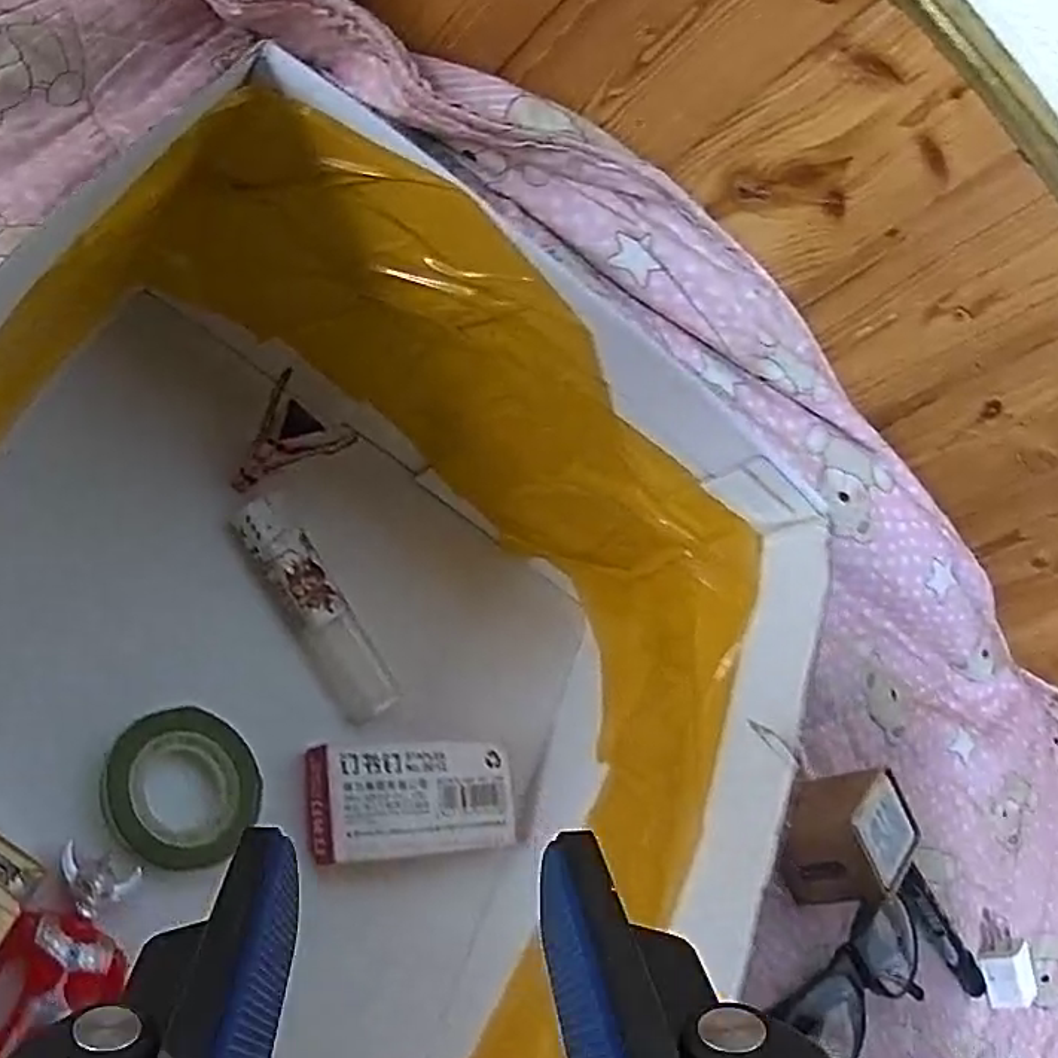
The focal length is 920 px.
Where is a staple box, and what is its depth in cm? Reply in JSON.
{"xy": [412, 802], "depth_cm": 28.5}
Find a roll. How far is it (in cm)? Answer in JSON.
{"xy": [183, 792], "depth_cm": 25.9}
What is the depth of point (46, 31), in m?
0.294
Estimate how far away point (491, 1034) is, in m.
0.263
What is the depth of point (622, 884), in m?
0.254
